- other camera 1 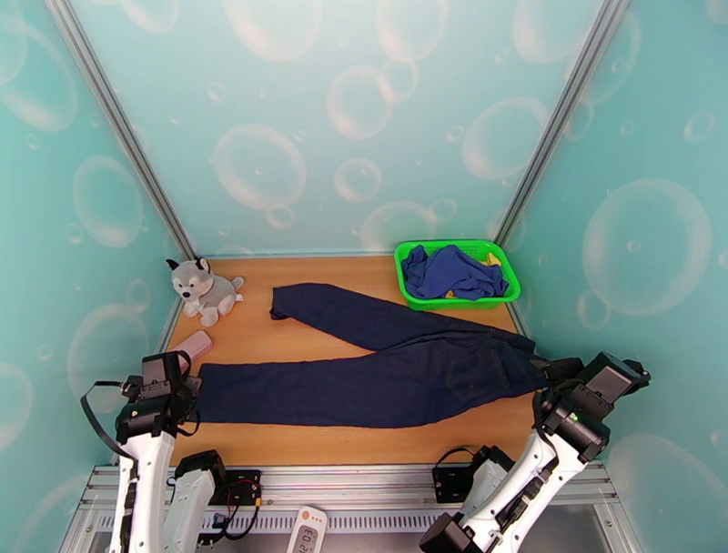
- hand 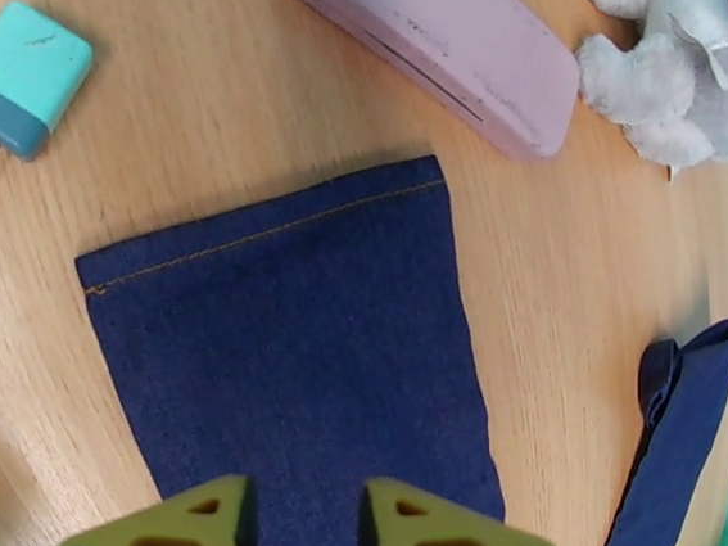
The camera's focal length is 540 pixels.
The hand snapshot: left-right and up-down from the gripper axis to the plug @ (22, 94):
9.9 centimeters left, then 5.5 centimeters up.
